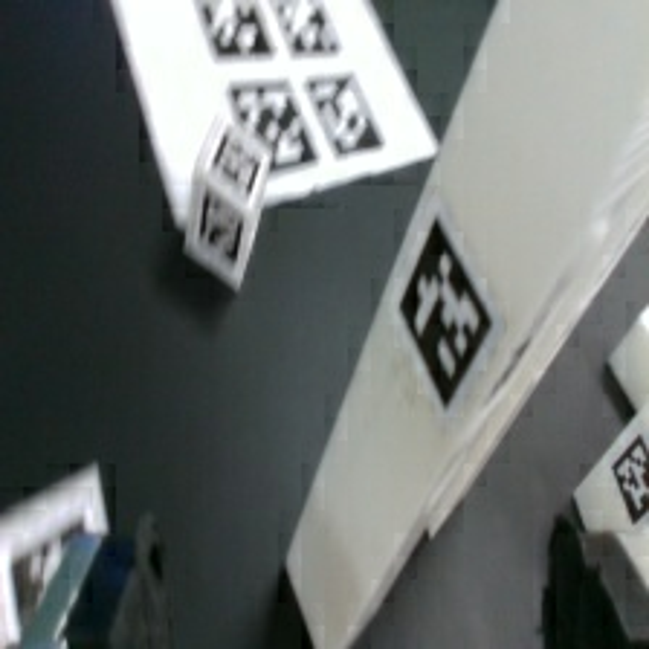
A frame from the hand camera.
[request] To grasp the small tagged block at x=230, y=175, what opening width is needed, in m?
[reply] 0.031 m
